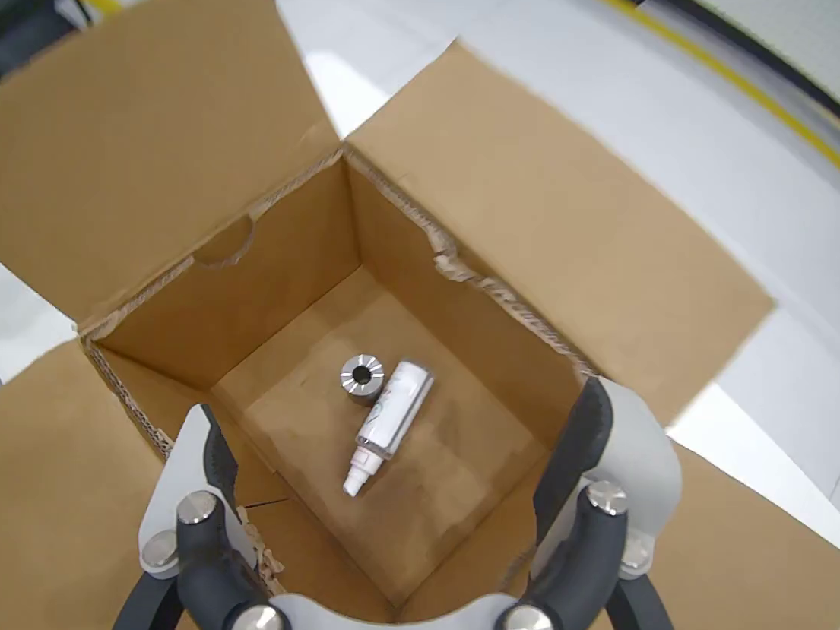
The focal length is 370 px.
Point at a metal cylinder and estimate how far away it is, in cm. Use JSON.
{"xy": [359, 377], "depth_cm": 34.4}
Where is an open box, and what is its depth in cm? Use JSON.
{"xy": [544, 216], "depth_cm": 25.2}
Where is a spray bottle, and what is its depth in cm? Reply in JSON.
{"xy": [391, 413], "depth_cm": 33.6}
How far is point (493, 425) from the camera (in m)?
0.38
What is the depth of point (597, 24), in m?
1.49
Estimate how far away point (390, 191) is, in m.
0.27
